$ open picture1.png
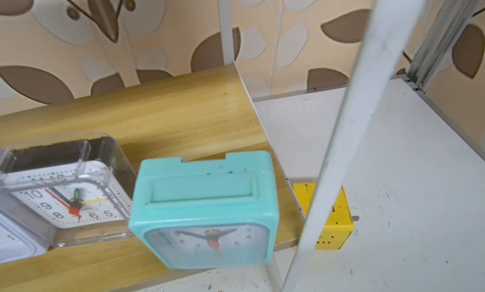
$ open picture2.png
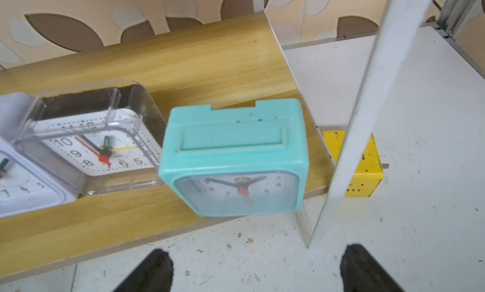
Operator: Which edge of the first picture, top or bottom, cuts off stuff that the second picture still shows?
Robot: Bottom.
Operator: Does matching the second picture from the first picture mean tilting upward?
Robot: No.
